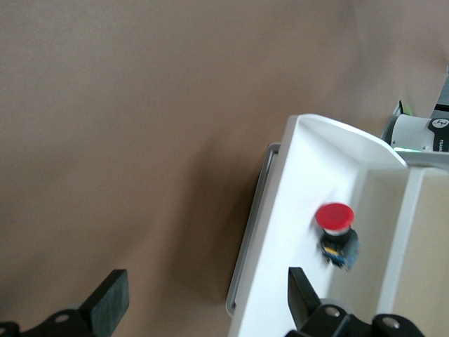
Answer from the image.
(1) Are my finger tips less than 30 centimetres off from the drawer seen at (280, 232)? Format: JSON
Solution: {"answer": true}
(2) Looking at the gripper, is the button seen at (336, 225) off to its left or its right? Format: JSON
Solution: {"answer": "right"}
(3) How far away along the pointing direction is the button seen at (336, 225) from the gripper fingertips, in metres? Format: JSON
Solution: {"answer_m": 0.14}
